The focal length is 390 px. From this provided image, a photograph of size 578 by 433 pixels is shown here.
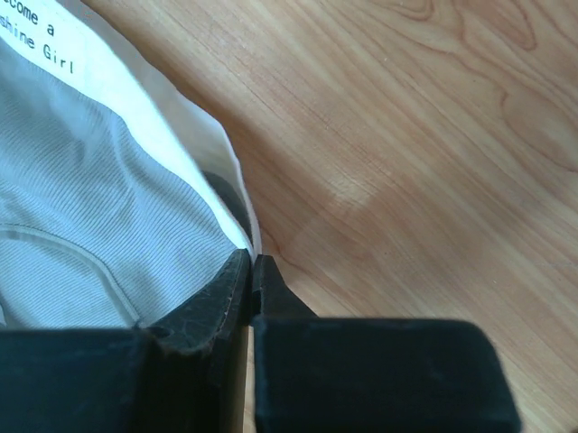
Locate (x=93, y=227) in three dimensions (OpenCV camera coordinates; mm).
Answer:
(-101, 6, 194)

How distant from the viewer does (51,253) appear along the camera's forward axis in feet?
0.692

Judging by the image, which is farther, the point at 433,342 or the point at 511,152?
the point at 511,152

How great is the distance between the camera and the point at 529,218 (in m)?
0.159

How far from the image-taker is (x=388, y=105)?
156 mm

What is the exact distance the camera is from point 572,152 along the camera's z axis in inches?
5.83

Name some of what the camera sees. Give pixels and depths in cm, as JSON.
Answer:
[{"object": "underwear", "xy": [44, 181], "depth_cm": 18.5}]

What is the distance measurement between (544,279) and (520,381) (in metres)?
0.053

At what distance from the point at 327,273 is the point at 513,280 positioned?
7.9 cm

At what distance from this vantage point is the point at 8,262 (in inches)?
8.73

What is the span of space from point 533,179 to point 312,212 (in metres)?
0.088

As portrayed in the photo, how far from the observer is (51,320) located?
234 mm

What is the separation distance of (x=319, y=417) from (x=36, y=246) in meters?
0.232

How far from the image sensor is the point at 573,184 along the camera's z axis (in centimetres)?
15.1

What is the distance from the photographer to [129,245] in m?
0.196

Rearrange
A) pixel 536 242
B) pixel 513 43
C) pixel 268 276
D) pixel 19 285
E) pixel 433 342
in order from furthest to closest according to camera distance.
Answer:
pixel 19 285 > pixel 536 242 > pixel 513 43 > pixel 268 276 > pixel 433 342

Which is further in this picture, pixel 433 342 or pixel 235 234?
pixel 235 234

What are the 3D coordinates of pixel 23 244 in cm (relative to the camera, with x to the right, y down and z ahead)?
(-15.2, 1.6, 21.2)
